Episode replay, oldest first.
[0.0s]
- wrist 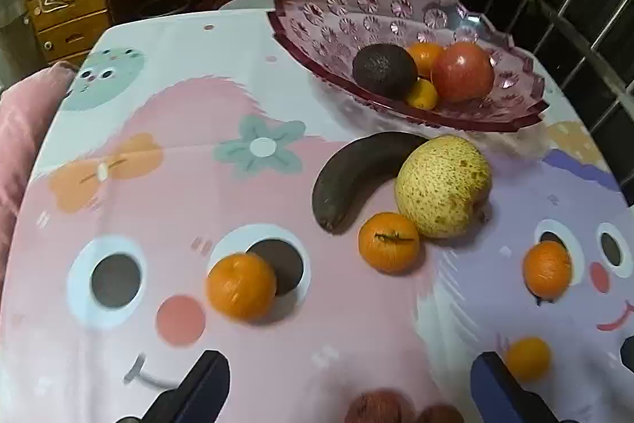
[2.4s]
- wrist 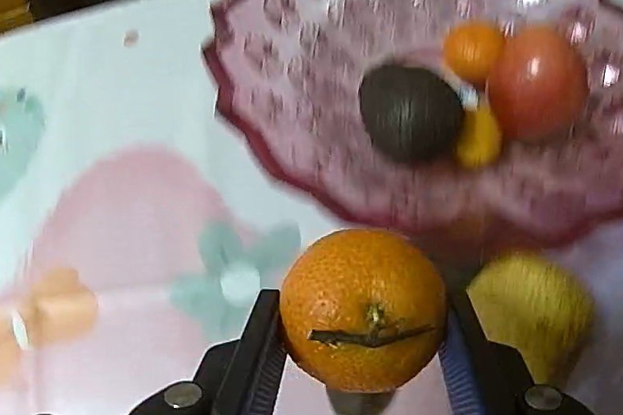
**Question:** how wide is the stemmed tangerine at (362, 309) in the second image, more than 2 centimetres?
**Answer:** yep

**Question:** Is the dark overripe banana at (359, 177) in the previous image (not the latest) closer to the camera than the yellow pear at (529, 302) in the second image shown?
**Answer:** nope

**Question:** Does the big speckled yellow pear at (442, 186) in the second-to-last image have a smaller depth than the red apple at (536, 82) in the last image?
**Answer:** yep

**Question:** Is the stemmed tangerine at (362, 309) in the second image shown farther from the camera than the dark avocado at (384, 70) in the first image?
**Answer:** nope

